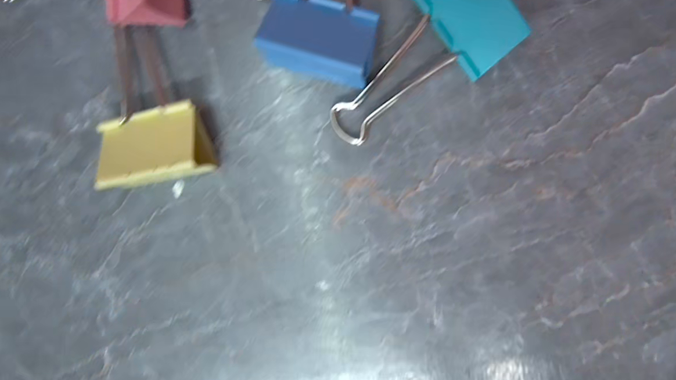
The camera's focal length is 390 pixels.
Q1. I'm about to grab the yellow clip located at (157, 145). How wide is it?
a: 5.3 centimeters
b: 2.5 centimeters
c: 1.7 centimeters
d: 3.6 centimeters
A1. d

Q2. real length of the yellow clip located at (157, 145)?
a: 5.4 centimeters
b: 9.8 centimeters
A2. a

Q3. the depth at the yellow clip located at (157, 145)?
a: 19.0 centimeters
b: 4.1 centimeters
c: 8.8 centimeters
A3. a

